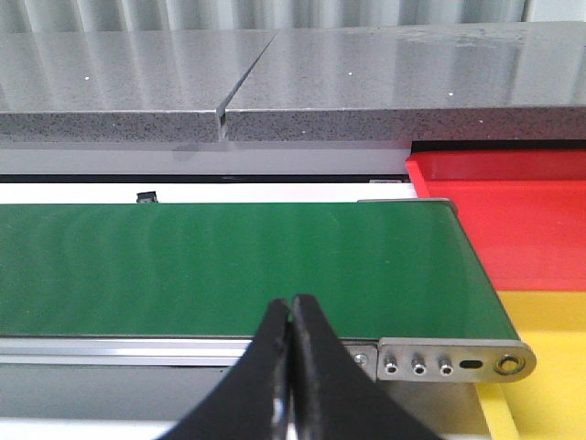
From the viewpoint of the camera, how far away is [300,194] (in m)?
0.537

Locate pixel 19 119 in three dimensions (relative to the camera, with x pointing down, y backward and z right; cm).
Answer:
(-10.6, -53.6, -31.8)

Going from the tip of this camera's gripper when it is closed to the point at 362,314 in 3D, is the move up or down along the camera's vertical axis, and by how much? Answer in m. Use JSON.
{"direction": "down", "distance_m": 0.028}

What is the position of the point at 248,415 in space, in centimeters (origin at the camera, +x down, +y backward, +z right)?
(3.0, -6.6, -0.6)

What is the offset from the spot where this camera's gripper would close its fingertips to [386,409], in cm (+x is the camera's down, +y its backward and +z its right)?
(-0.2, 4.9, 1.1)

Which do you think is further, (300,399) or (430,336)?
(430,336)

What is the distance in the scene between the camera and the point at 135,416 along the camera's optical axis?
11.19 inches

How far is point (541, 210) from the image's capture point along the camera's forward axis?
0.481 metres

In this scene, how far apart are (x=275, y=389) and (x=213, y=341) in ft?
0.602

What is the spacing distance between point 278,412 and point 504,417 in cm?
22.6

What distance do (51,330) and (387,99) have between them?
1.351 ft

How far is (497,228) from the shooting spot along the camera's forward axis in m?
0.454

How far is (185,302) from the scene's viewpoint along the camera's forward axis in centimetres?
27.3

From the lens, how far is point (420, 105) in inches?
19.61

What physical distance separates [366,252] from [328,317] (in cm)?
6.9

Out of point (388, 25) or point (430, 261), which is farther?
point (388, 25)

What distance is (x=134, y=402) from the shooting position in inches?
10.92

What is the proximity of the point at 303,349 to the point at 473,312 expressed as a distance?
0.656 feet

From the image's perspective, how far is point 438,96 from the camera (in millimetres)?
525

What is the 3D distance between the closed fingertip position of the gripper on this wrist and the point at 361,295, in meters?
0.162

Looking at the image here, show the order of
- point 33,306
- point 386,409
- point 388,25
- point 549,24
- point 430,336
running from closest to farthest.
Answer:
point 386,409 → point 430,336 → point 33,306 → point 549,24 → point 388,25

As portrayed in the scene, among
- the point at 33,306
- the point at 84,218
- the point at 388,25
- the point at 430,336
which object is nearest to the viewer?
the point at 430,336

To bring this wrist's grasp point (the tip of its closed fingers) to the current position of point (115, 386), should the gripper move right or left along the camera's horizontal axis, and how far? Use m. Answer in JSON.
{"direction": "left", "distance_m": 0.106}

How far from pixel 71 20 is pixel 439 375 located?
1.189 m

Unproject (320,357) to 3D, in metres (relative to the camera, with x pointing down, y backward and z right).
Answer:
(0.027, -0.084, 0.006)

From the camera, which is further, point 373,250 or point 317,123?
point 317,123

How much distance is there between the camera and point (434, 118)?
0.496 m
